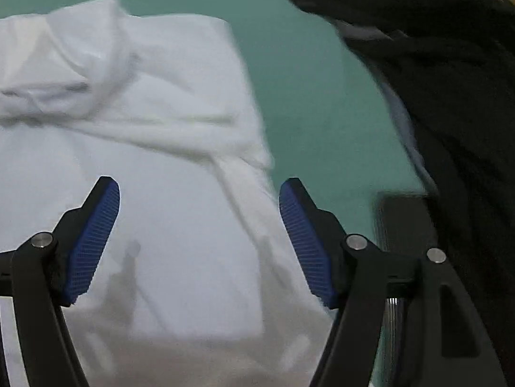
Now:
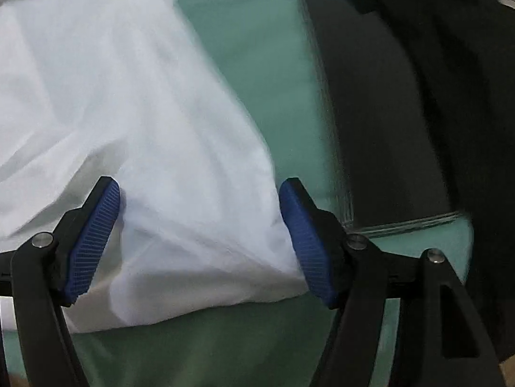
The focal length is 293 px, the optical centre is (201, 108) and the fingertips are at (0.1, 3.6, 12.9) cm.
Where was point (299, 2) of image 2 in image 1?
[376, 203]
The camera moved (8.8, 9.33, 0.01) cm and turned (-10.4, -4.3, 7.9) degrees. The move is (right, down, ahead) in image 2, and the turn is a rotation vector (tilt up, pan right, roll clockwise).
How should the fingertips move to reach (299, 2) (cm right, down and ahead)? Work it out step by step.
In image 1: (376, 203)
Lens distortion: too large to triangulate
Estimated depth ≈ 18.5 cm
Right of the camera ≈ 6.8 cm
Down from the camera ≈ -7.4 cm
From the fingertips = (right, down, depth) − fingertips = (6.8, -7.4, 18.5) − (0.1, 3.6, 12.9) = (6.7, -11.0, 5.6) cm
Between the fingers? no
